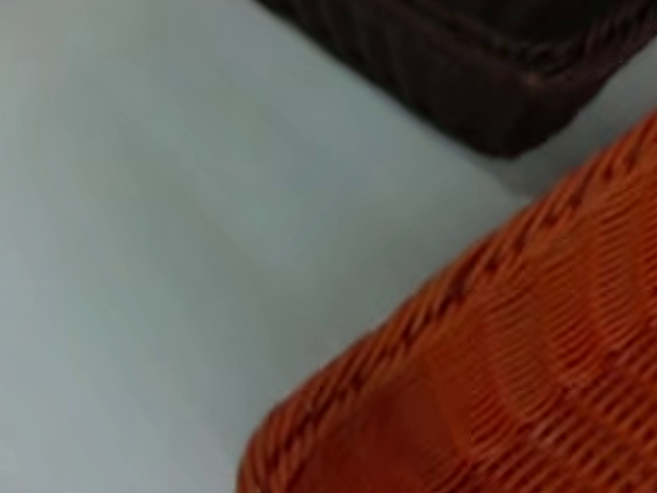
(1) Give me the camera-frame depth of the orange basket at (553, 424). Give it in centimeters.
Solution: 33.8 centimeters from the camera.
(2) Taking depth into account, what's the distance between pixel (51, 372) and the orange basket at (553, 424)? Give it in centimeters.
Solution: Around 18.9 centimeters.
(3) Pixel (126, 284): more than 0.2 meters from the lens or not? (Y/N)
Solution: Y.
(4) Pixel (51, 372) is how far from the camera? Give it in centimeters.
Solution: Pixel (51, 372) sits about 36.6 centimeters away.
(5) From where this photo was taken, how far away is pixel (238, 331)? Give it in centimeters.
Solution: It's roughly 37.3 centimeters from the lens.
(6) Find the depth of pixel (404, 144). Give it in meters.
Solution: 0.414 meters or so.
